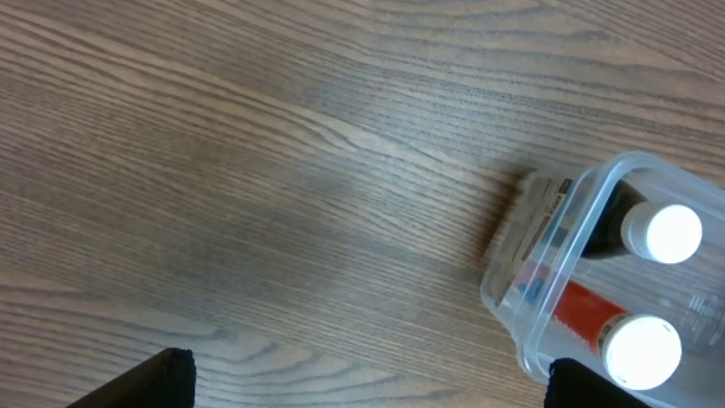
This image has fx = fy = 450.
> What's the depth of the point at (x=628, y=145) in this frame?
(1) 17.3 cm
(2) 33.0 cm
(2)
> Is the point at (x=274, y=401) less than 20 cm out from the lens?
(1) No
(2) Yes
(1)
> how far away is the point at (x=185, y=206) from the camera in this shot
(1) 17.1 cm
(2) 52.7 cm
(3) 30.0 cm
(3)
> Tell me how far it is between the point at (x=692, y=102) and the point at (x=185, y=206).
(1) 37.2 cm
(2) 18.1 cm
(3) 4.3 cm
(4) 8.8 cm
(1)
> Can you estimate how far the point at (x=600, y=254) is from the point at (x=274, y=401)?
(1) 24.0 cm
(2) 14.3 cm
(1)
